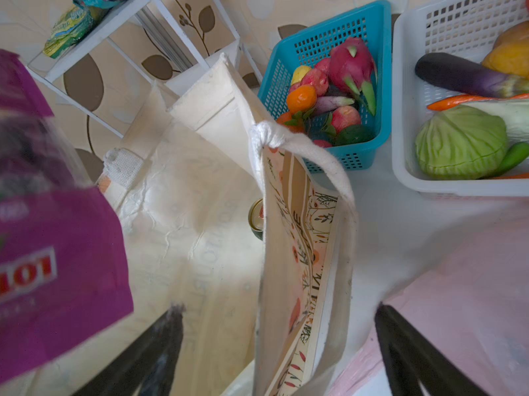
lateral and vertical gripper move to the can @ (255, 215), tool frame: Left: 3.3 cm, then down: 8.9 cm.
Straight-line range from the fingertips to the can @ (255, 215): 23.9 cm.
